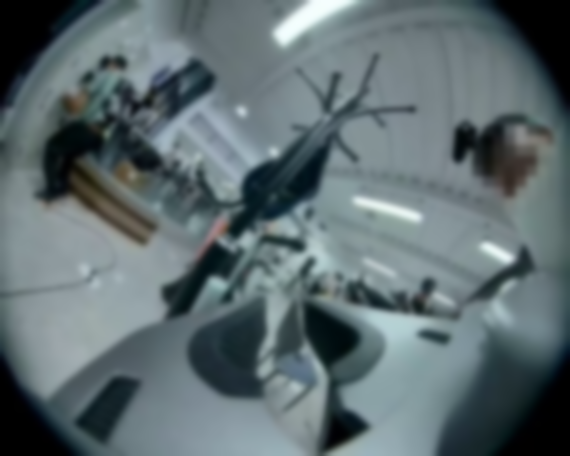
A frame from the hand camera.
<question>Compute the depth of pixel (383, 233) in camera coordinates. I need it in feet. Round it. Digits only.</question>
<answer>10</answer>
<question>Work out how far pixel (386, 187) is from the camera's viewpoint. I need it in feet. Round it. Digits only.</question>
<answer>6</answer>
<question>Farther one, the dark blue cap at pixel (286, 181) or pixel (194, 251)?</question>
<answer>pixel (194, 251)</answer>
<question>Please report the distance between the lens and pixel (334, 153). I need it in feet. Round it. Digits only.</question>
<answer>7</answer>
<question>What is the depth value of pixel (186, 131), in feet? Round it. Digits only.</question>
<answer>15</answer>
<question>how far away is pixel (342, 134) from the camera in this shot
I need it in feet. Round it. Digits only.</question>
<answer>5</answer>
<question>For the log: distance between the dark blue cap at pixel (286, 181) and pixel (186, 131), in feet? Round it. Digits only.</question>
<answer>25</answer>
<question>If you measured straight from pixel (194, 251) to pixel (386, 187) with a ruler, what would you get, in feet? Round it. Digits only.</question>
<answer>11</answer>
